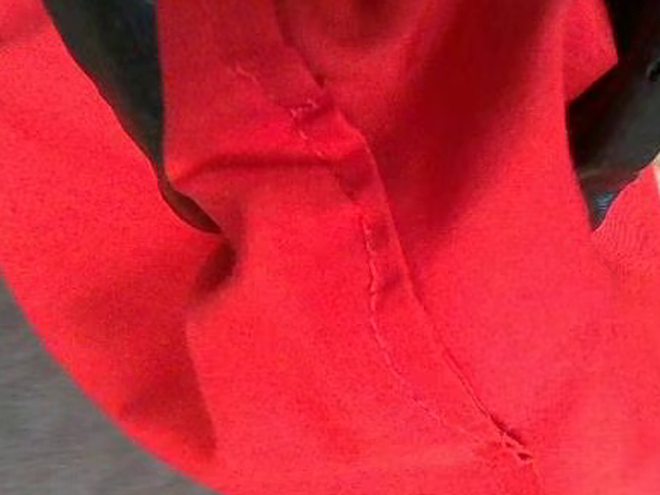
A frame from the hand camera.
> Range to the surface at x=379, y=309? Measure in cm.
6.2 cm
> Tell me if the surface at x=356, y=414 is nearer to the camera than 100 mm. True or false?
true
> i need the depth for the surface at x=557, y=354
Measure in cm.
6.9 cm
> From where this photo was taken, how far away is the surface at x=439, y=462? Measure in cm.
7.5 cm
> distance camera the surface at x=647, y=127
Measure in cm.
6.3 cm
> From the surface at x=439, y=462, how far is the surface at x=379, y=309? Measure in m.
0.026 m
